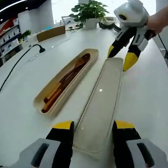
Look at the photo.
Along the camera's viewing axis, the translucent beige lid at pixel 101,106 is 12.8 cm out.
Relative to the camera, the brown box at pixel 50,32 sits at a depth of 66.0 cm.
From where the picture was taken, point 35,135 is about 11.1 cm away.
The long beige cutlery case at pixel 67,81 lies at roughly 18.2 cm from the camera.
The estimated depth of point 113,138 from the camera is 8.6 cm.
